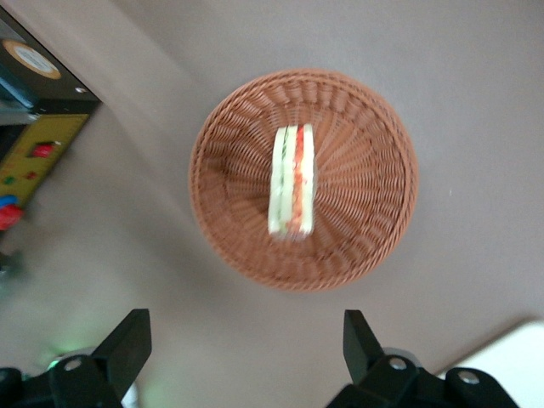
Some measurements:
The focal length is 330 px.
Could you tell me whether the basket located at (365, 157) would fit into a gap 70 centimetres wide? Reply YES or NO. YES
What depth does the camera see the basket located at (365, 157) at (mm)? The basket located at (365, 157) sits about 448 millimetres away.
